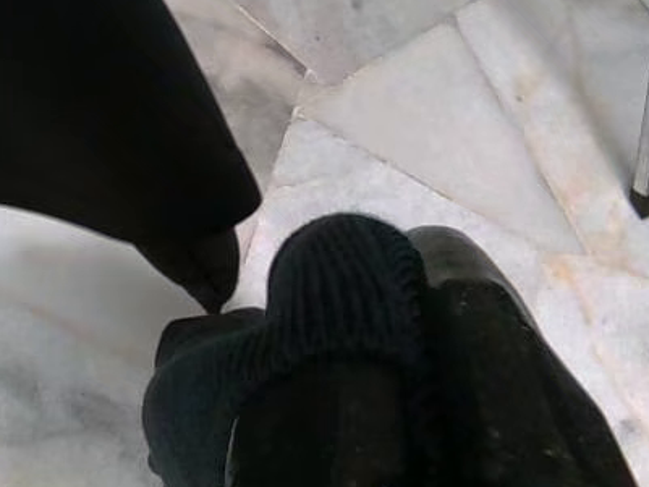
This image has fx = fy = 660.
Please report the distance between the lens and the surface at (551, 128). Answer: 813 millimetres.
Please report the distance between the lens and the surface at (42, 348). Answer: 685 millimetres.
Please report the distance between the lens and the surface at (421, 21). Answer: 854 millimetres.
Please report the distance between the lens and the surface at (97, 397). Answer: 671 millimetres.
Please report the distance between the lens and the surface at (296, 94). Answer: 809 millimetres.
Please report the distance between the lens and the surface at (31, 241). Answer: 725 millimetres.
